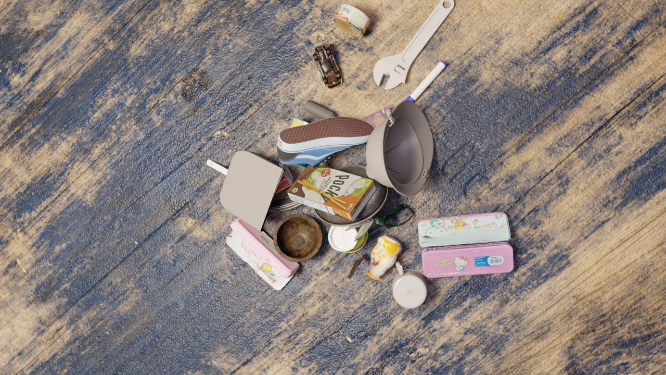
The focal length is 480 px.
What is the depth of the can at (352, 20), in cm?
117.8
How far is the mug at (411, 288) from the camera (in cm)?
115.4
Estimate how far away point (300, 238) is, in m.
1.18
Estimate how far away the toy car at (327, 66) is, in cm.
121.4
